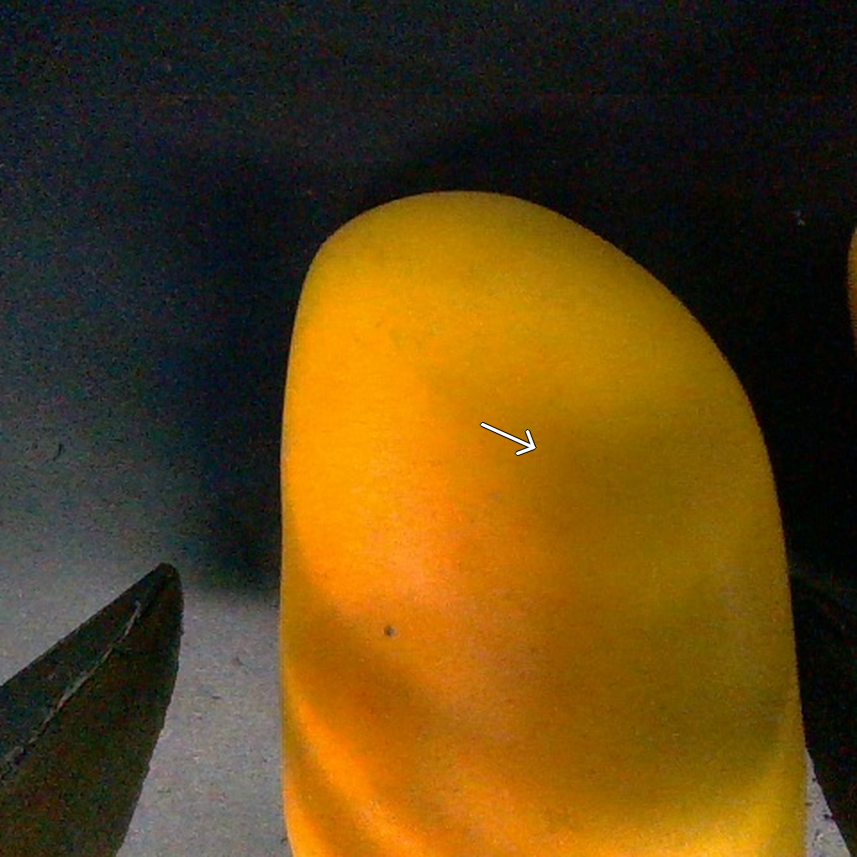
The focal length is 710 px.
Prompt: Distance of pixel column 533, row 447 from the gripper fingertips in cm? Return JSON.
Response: {"answer_cm": 3.8}

